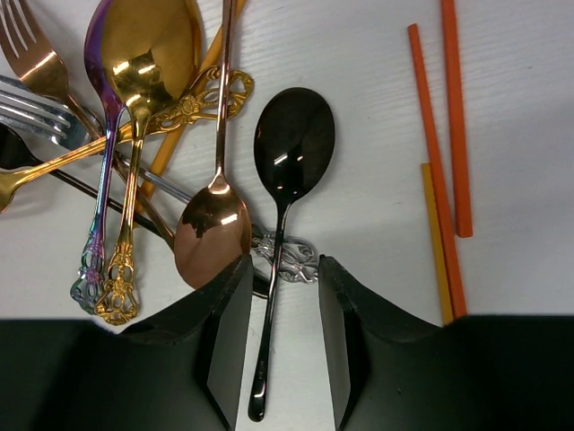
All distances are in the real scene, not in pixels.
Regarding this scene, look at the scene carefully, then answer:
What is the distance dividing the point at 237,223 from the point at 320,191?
46 millimetres

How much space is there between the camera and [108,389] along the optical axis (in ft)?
0.135

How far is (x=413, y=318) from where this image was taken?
0.265 ft

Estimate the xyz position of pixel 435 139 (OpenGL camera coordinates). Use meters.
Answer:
(0.072, 0.035, -0.167)

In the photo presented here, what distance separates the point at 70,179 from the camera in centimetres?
19.0

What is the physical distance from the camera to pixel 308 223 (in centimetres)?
19.0

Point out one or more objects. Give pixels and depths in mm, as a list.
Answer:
- black spoon (291,148): 167 mm

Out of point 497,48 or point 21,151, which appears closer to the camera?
point 497,48

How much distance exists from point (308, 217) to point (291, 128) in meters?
0.048

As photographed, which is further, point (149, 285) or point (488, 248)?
point (149, 285)

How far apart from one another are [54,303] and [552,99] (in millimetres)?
303

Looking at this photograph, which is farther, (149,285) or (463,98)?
(149,285)

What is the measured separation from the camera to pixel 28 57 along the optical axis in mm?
170

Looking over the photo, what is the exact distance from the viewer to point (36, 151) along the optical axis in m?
0.189

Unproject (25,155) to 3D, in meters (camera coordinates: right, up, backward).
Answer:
(-0.136, 0.031, -0.184)

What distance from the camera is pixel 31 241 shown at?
0.219 m

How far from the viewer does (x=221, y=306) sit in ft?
0.295

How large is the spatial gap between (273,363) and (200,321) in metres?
0.156
